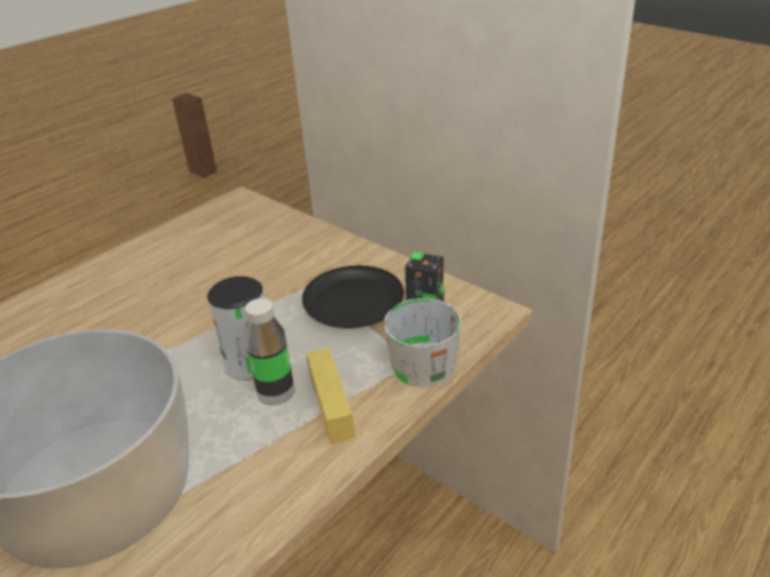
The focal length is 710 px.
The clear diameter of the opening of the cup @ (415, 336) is 92 mm.
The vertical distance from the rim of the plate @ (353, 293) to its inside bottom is 14 mm.
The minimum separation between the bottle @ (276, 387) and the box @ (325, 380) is 21 mm.
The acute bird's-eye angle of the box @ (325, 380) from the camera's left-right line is 74 deg.
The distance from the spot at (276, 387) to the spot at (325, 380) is 61 mm.
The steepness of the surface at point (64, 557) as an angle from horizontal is 77 deg.
